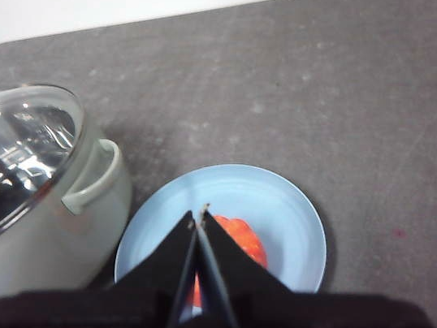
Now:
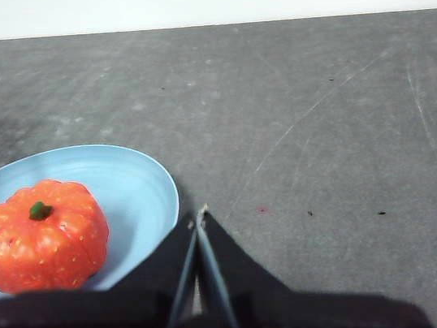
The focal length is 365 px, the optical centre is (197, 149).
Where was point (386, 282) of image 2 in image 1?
out of view
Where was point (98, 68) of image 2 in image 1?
[209, 60]
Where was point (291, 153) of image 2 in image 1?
[423, 167]
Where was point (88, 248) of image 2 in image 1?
hidden
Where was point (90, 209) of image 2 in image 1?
[256, 246]
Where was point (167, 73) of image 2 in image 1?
[279, 64]
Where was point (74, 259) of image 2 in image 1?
hidden
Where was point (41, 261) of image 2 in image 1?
hidden
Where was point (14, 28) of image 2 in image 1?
[120, 14]
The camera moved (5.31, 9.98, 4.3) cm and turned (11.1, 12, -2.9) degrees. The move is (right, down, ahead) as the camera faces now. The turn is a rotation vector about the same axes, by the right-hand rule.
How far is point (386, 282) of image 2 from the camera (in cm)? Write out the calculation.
In image 1: out of view, so can't triangulate
Estimated depth ≈ 23.5 cm
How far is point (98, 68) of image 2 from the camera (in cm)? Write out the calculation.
In image 1: (209, 60)
Lens distortion: small
Without the rotation = (209, 60) rotated by (-11.1, -12, 2.9) degrees = (135, 131)
Parallax in y = 131 − 68 = 63 px
Pixels from centre = 131 − 149 = -18 px
Depth = (focal length × move down − pixels from centre × move ahead) / parallax = (365 × 9.98 − (-18) × 4.3) / 63 = (3642.7 − (-77.4)) / 63 = 3720.1 / 63 = 59.0 cm
